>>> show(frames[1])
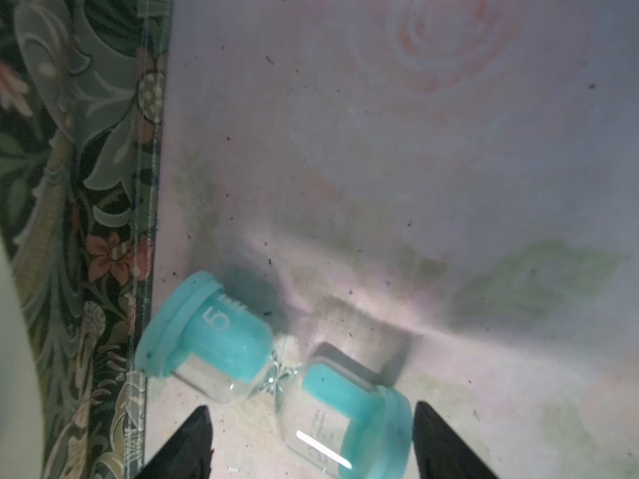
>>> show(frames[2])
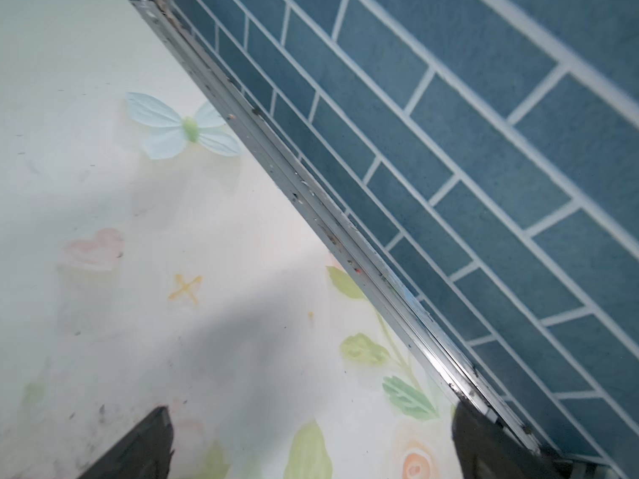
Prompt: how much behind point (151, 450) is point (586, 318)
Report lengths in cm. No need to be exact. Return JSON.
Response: {"answer_cm": 14}

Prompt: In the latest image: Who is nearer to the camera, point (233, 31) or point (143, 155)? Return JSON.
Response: {"answer": "point (143, 155)"}

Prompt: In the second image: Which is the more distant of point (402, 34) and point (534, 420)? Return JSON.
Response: {"answer": "point (534, 420)"}

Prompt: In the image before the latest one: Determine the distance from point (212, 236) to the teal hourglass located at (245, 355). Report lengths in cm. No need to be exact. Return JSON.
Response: {"answer_cm": 5}

